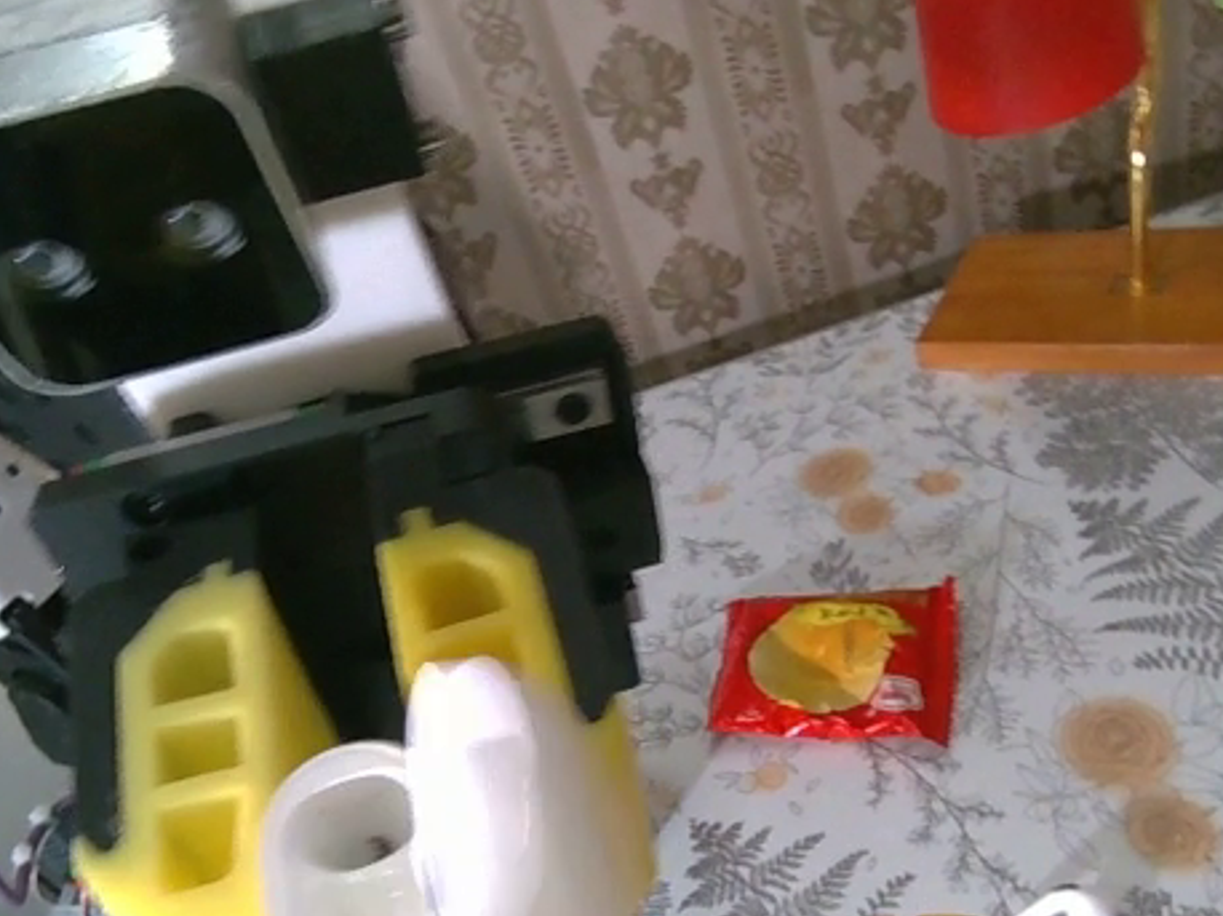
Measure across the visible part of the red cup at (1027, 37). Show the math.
True size ≈ 8.2 cm
Edge pixels: (919, 37), (1141, 37)
Size in the image = 1141 − 919 = 222 px
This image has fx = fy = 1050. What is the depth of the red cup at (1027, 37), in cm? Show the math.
Distance from the camera = focal length × true size ÷ size in the image = 1050 × 8.2 ÷ 222 = 38.8 cm
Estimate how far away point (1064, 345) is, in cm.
54.3
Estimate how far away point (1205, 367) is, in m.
0.512
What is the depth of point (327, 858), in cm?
11.8
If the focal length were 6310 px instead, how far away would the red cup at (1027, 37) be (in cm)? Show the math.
Distance from the camera = focal length × true size ÷ size in the image = 6310 × 8.2 ÷ 222 = 233.1 cm
